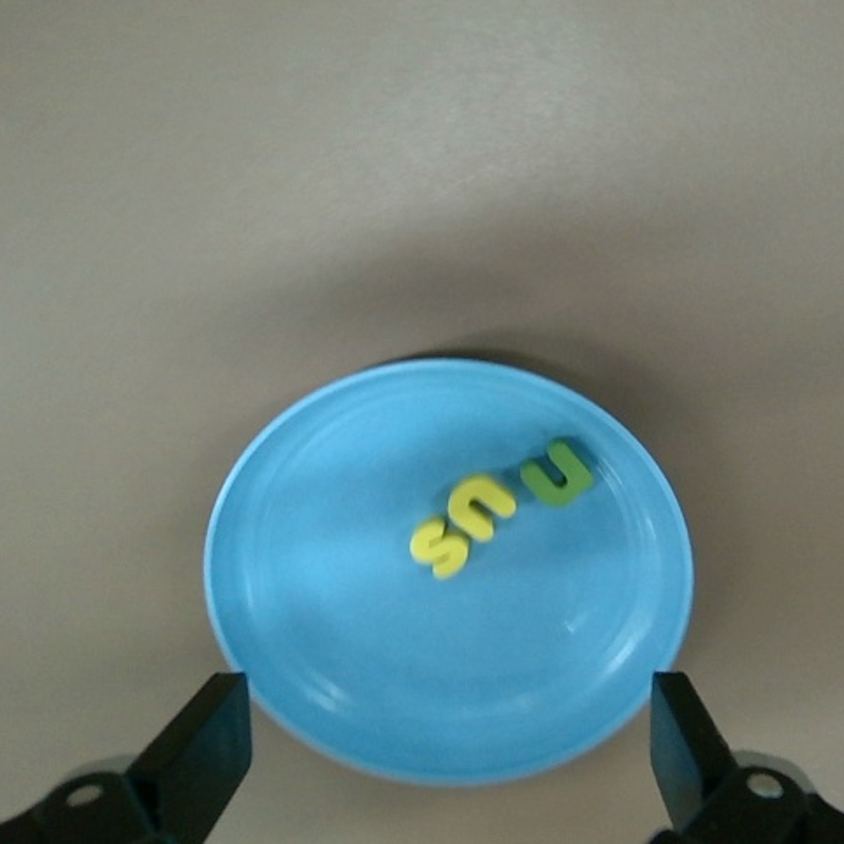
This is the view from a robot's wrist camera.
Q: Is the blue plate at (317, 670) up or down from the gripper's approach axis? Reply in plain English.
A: Shift down.
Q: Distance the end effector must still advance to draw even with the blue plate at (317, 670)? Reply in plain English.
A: About 13.2cm, forward only.
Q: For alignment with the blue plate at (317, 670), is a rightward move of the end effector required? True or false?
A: false
